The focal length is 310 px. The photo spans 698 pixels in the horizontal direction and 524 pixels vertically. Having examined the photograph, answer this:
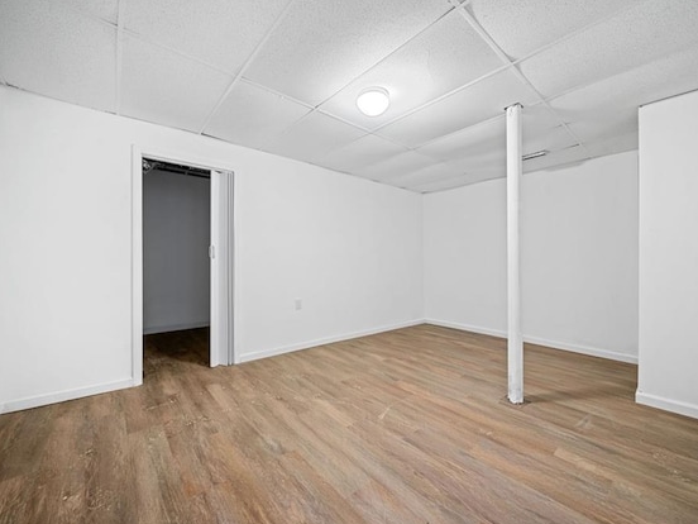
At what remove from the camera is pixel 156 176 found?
16.1 feet

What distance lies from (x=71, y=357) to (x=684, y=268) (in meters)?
4.53

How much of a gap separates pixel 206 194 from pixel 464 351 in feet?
15.5

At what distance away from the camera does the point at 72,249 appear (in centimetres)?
244

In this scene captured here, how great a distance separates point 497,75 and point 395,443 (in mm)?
2399

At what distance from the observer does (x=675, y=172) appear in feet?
6.79

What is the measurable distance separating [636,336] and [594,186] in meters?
1.70

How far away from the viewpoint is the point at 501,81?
6.63ft

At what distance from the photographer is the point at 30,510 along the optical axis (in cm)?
135

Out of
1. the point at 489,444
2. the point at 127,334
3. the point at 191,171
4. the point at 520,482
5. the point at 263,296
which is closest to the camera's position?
the point at 520,482

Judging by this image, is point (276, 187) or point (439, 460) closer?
point (439, 460)

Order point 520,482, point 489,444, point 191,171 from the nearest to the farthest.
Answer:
point 520,482
point 489,444
point 191,171

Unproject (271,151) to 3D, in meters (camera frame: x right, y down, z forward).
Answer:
(-0.85, -1.22, 3.44)

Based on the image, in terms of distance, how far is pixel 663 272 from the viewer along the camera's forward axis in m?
2.10

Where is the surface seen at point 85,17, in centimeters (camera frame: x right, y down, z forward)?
(-131, -122, 160)

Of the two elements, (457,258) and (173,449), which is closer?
(173,449)

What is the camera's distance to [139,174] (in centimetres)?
270

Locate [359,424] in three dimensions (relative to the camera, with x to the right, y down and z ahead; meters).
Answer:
(0.08, 1.07, 2.00)

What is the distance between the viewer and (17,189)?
2244mm

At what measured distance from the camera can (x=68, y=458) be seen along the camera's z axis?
1705mm

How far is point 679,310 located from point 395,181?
3.40m

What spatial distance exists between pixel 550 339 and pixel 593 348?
1.51ft

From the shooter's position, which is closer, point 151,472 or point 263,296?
point 151,472
